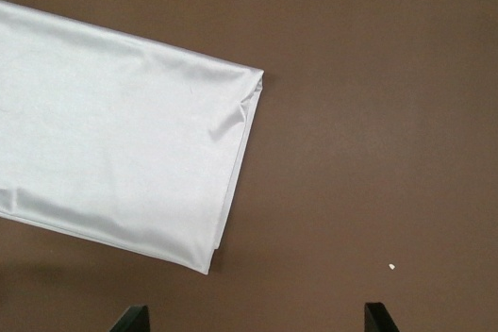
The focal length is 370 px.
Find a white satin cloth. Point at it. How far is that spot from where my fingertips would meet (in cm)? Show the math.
Where the fingertips would meet: pixel (258, 308), depth ≈ 16.4 cm
White satin cloth: pixel (113, 132), depth ≈ 60.9 cm
Ahead = object depth - fingertip depth = 60.9 - 16.4 = 44.5 cm
Right of the fingertips ≈ -27.2 cm
Down from the fingertips ≈ -13.3 cm
Straight-line distance = √(ahead² + right² + down²) = √(44.5² + (-27.2)² + (-13.3)²) = 53.8 cm
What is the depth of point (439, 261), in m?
0.61
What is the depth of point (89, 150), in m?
0.61
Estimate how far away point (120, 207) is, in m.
0.61
